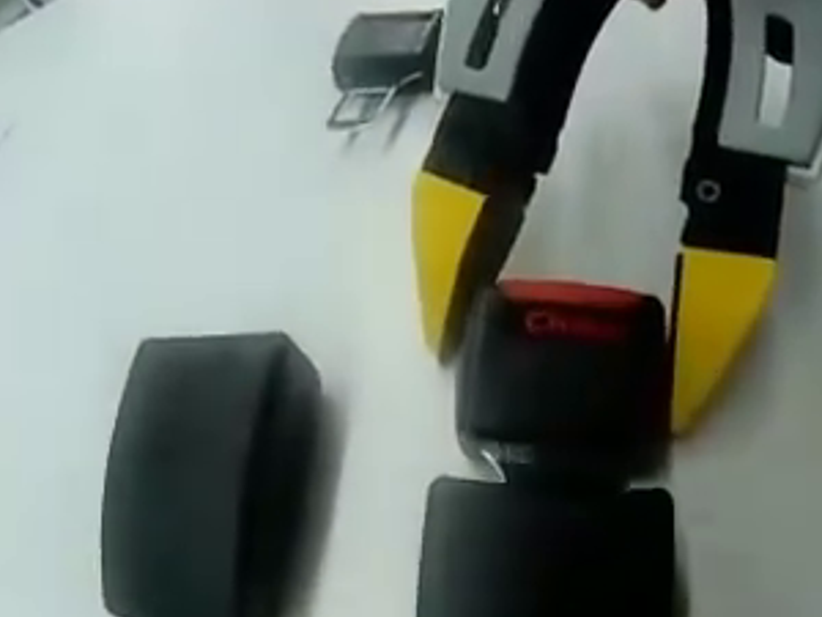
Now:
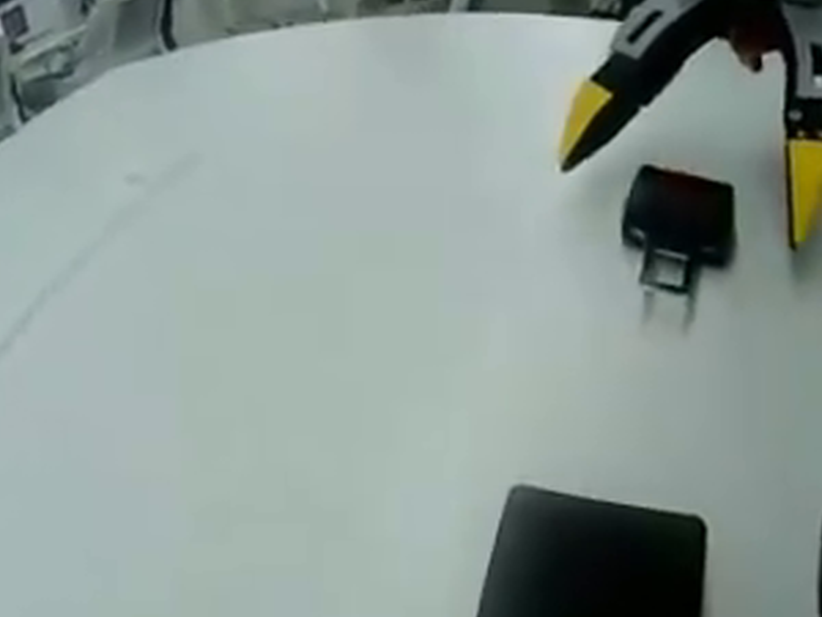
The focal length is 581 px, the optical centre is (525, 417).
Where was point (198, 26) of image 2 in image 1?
out of view
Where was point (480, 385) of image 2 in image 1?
[188, 249]
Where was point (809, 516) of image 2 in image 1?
hidden
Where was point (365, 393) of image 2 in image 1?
[103, 283]
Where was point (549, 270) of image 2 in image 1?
[270, 129]
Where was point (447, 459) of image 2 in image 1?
[153, 321]
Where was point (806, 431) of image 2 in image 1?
hidden
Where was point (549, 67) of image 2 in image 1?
out of view
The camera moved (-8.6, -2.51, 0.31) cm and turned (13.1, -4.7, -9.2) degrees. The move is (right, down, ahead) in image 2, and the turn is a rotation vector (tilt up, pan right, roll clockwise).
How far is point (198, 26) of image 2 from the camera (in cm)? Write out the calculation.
In image 1: out of view, so can't triangulate
Depth by eye ≈ 276.3 cm
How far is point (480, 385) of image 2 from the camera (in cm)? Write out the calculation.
In image 1: (188, 249)
Lens distortion: too large to triangulate
Depth by eye ≈ 20.1 cm
